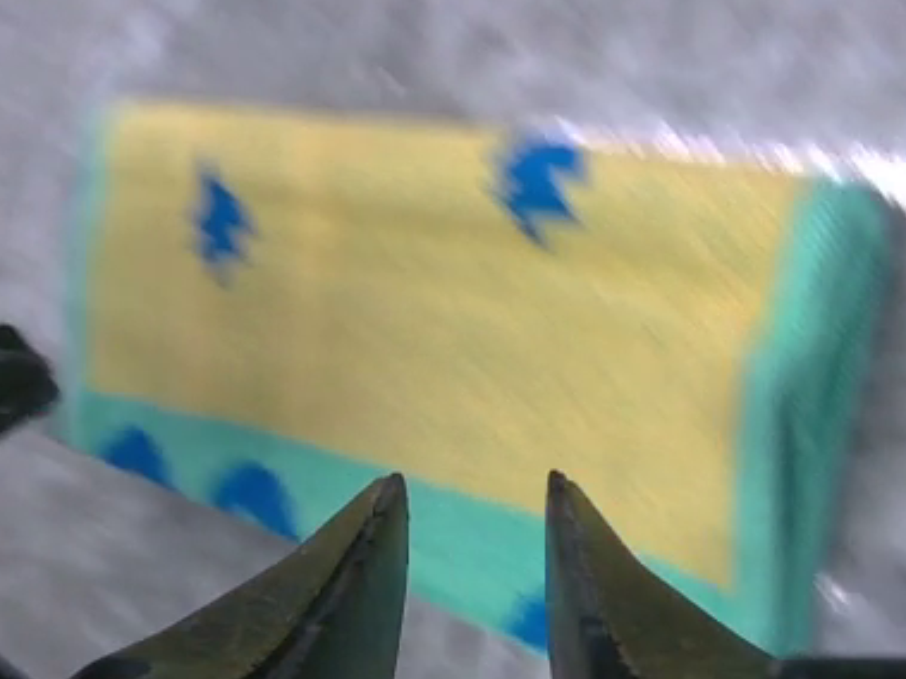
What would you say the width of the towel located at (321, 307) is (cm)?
12.2 cm, roughly.
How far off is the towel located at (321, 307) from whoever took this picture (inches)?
The towel located at (321, 307) sits about 10.3 in away.
